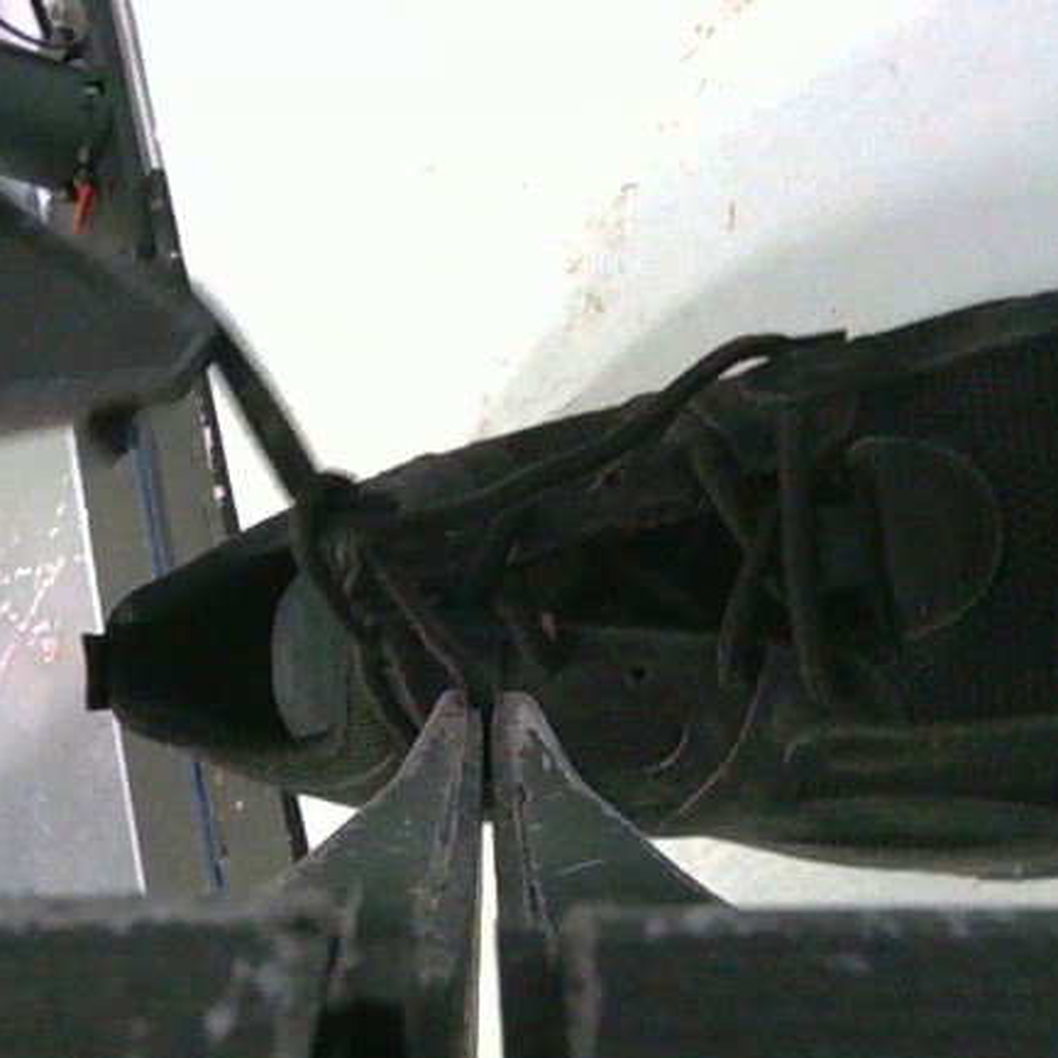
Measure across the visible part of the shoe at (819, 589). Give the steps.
Actual size ≈ 9.5 cm
Edges: (776, 345), (868, 862)
Apparent size = √((868 - 776)² + (862 - 345)²) = 525 px
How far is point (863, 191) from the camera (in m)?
0.239
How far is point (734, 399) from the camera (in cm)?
17.7
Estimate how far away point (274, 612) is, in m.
0.273
